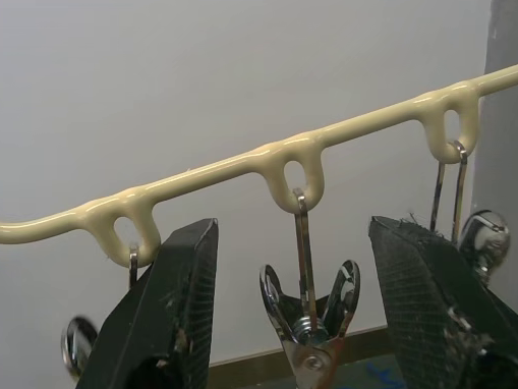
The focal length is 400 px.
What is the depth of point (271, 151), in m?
0.100
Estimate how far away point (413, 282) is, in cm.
7.7
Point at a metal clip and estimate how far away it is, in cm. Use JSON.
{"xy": [309, 326], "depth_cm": 11.3}
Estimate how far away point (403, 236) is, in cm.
8.4
